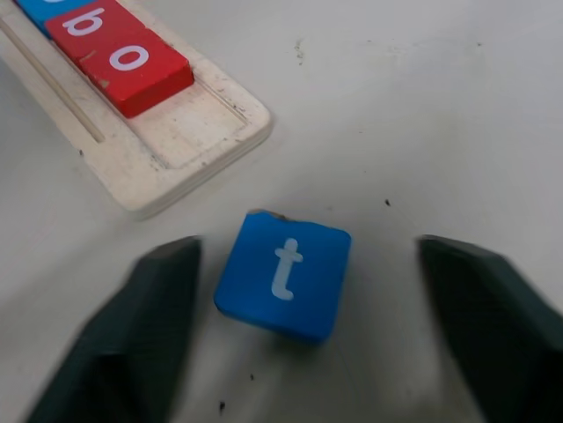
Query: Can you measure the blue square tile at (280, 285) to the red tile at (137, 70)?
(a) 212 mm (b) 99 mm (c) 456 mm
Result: (b) 99 mm
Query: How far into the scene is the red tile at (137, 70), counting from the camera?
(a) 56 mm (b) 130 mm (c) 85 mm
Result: (b) 130 mm
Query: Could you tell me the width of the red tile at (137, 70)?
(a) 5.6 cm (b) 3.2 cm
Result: (b) 3.2 cm
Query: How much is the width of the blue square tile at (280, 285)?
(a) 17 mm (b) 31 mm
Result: (b) 31 mm
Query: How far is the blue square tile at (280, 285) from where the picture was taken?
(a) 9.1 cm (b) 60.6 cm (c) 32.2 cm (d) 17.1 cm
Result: (a) 9.1 cm
